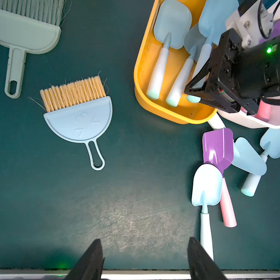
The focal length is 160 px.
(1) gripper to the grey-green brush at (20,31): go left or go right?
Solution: left
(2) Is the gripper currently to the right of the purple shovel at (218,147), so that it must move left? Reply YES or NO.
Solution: NO
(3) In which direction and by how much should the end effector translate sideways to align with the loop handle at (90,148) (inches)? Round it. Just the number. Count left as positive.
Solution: +4
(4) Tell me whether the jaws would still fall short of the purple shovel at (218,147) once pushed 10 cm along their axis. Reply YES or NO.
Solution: YES
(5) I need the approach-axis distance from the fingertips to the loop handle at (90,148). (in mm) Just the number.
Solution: 204
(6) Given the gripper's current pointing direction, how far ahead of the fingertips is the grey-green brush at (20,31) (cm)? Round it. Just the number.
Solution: 26
